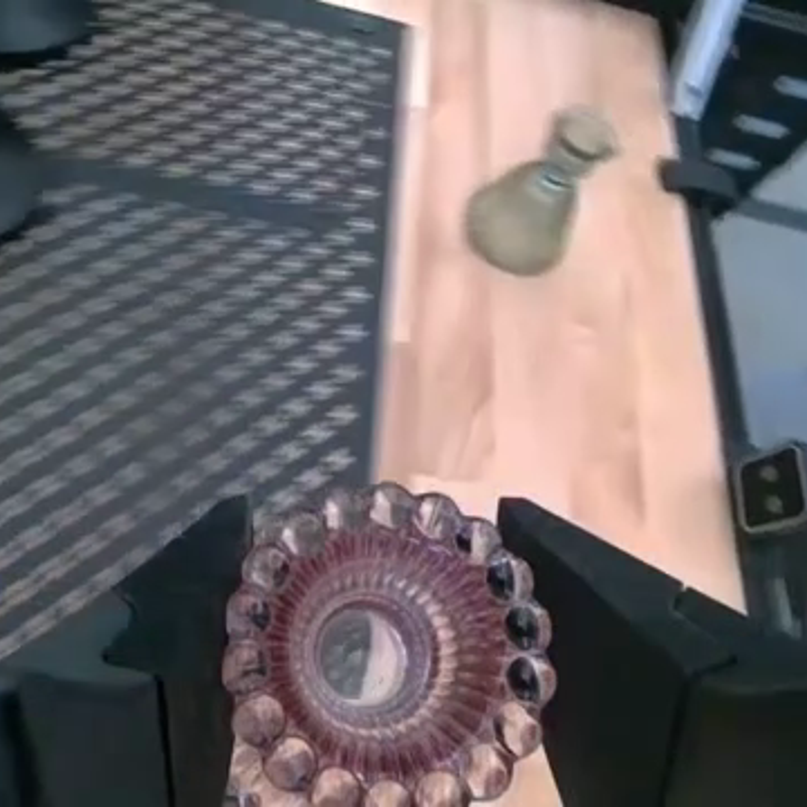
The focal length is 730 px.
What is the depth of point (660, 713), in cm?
6.4
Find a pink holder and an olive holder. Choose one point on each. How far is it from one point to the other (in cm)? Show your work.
Pink holder: at (373, 646), depth: about 8.6 cm
Olive holder: at (539, 200), depth: about 43.4 cm
Difference in the image plane: about 20.1 cm
Depth difference = 43.4 - 8.6 = 34.8 cm
Straight-line distance = sqrt(difference in the image plane^2 + depth difference^2) = sqrt(20.1^2 + 34.8^2) = 40.2 cm
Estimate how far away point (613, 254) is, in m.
0.486
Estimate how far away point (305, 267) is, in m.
0.266
